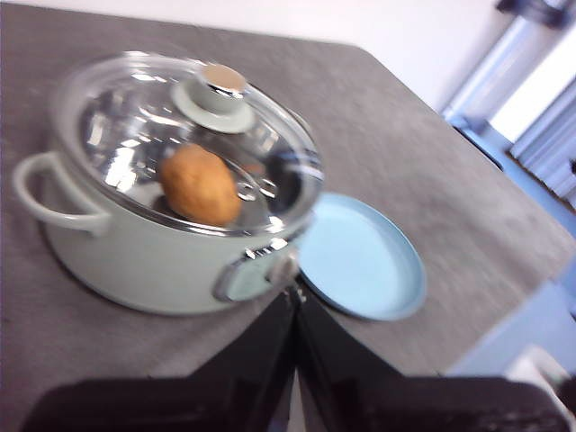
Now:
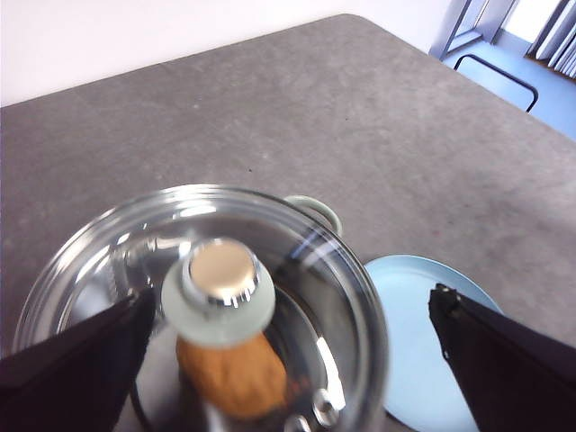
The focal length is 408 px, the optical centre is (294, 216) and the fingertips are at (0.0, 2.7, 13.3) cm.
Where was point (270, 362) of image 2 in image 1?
[231, 191]
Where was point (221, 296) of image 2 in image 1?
[218, 87]
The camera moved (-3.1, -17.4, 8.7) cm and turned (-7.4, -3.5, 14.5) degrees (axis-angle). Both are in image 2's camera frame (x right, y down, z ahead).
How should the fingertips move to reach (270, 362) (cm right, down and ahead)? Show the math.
Match in image 1: (231, 191)
Lens distortion: small
Without the rotation = (231, 191) rotated by (7.4, 3.5, -14.5) degrees = (244, 152)
Parallax in y = 152 - 362 = -210 px
Pixels from centre = 152 - 216 = -64 px
Depth = (focal length × move down - pixels from centre × move ahead) / parallax = (408 × (-17.4) - (-64) × 8.7) / (-210) = (-7099.2 - (-556.8)) / (-210) = -6542.4 / (-210) = 31.2 cm
Right of the camera = (x - centre x) × depth / focal length = (270 - 294) × 31.2 / 408 = -1.8 cm
Down from the camera = (y - centre y) × depth / focal length = (362 - 216) × 31.2 / 408 = 11.2 cm
Offset = (right, down, depth) - fingertips = (-1.8, 11.2, 31.2) - (0.0, 2.7, 13.3) = (-1.8, 8.5, 17.9) cm
Would closing now pinch that exact spot? no
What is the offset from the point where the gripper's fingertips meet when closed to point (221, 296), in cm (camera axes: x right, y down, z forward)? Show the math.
Match in image 1: (218, 87)
Lens distortion: small
Without the rotation = (218, 87) rotated by (7.4, 3.5, -14.5) degrees = (203, 50)
Parallax in y = 50 - 296 = -246 px
Pixels from centre = 50 - 216 = -166 px
Depth = (focal length × move down - pixels from centre × move ahead) / parallax = (408 × (-17.4) - (-166) × 8.7) / (-246) = (-7099.2 - (-1444.2)) / (-246) = -5655 / (-246) = 23.0 cm
Right of the camera = (x - centre x) × depth / focal length = (221 - 294) × 23.0 / 408 = -4.1 cm
Down from the camera = (y - centre y) × depth / focal length = (296 - 216) × 23.0 / 408 = 4.5 cm
Offset = (right, down, depth) - fingertips = (-4.1, 4.5, 23.0) - (0.0, 2.7, 13.3) = (-4.1, 1.8, 9.7) cm
Would closing now pinch that exact spot? no
